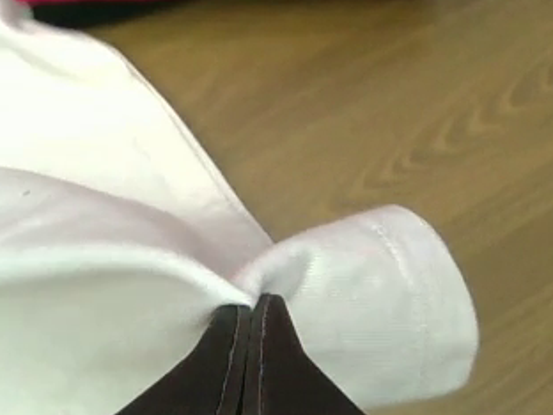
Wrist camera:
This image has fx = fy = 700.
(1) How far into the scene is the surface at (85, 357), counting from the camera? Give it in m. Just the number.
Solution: 0.265
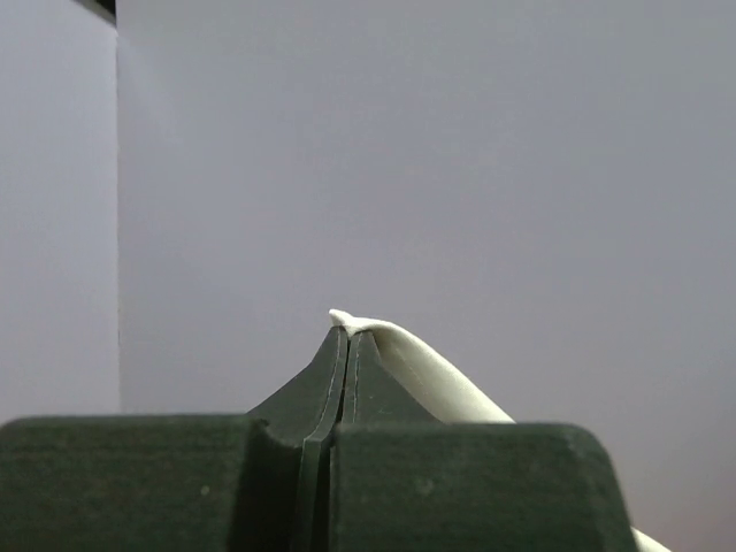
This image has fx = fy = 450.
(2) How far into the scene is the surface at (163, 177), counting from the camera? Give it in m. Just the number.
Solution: 0.573
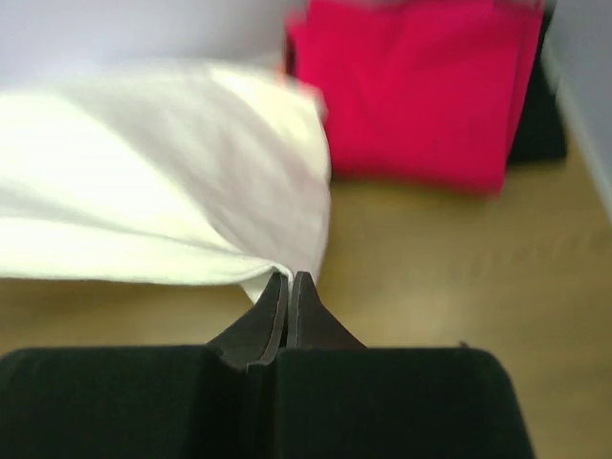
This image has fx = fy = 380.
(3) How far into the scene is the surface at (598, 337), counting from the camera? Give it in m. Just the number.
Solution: 0.352
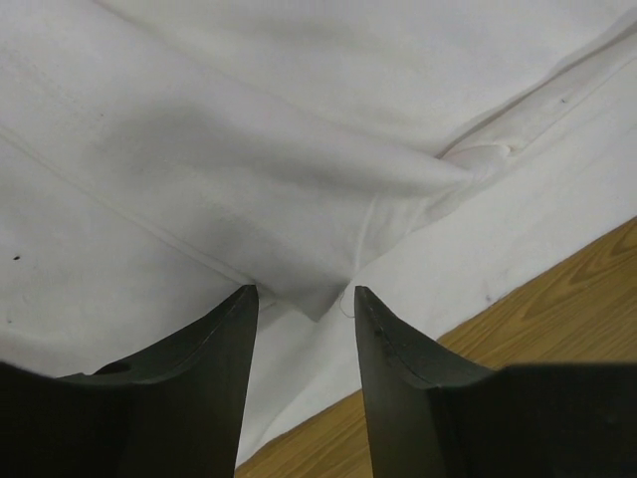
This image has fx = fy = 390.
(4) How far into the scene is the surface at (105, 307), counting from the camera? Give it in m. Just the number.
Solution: 0.138
